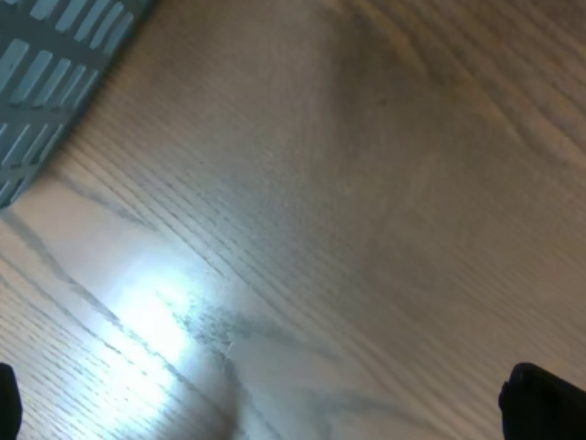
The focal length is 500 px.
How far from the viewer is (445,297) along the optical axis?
33.4cm

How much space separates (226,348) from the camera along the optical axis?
0.336m

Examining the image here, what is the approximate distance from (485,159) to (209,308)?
202 millimetres

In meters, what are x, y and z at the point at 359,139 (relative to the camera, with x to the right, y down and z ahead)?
(0.041, -0.051, 0.321)

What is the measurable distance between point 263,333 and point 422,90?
187 mm

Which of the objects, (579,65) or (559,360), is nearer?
(579,65)

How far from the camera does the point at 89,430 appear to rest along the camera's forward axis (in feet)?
1.121

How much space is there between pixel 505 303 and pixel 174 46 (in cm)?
27.0

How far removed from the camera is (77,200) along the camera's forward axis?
0.323m

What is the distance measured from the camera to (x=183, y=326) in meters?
0.334

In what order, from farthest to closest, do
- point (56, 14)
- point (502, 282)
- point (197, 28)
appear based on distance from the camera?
point (502, 282) > point (197, 28) > point (56, 14)

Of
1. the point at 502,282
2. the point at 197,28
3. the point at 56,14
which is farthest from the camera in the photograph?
the point at 502,282

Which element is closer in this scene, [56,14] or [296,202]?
[56,14]

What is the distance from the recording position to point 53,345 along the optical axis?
1.097 ft

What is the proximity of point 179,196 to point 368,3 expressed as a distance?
0.170 m

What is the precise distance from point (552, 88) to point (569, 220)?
84 millimetres

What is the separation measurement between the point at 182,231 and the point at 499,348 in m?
0.222

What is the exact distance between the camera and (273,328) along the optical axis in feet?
1.098

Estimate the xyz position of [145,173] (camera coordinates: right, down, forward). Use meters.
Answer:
(-0.097, -0.031, 0.322)

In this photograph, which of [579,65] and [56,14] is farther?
[579,65]

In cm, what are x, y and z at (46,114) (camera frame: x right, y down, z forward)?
(-12.4, -5.3, 24.2)

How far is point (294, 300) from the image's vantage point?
33.3cm

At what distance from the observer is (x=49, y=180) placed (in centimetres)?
32.1
